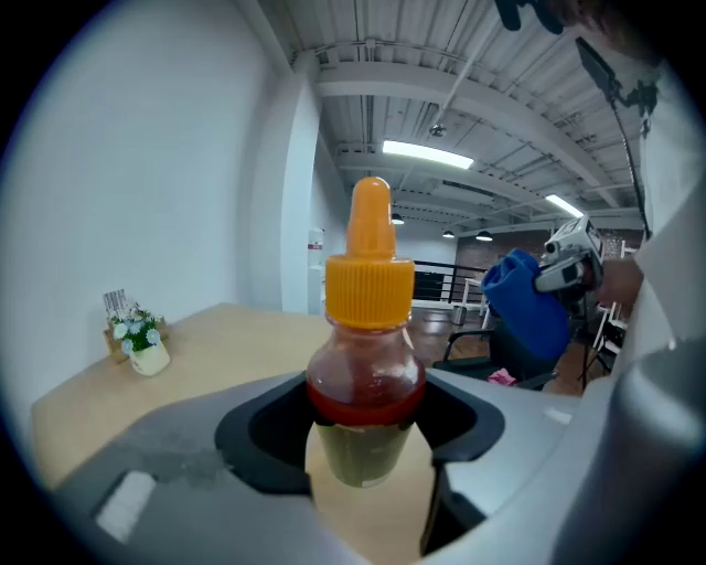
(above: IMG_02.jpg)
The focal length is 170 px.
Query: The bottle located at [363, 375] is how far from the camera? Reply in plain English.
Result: The camera is 7 centimetres from the bottle located at [363, 375].
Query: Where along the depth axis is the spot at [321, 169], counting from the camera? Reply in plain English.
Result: The spot at [321, 169] sits about 224 centimetres away.
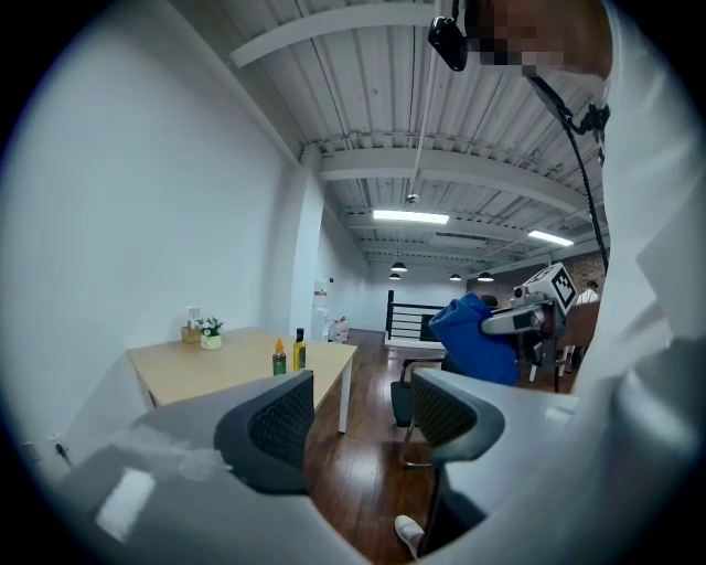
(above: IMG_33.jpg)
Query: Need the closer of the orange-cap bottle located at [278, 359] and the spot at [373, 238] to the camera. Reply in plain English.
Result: The orange-cap bottle located at [278, 359], by the look of it.
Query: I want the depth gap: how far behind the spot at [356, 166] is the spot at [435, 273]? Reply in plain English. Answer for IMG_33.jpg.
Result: Estimated 284 centimetres.
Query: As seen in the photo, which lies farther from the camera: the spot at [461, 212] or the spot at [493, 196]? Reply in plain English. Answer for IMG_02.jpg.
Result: The spot at [461, 212] is farther.
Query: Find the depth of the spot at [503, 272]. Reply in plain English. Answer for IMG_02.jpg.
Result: Estimated at 17 centimetres.
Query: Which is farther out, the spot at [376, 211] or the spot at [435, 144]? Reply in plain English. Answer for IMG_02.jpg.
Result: The spot at [435, 144] is the more distant one.
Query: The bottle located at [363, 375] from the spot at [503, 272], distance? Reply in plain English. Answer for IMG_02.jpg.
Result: They're about 21 centimetres apart.
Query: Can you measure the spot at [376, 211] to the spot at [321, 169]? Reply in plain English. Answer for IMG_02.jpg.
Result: 284 centimetres or so.
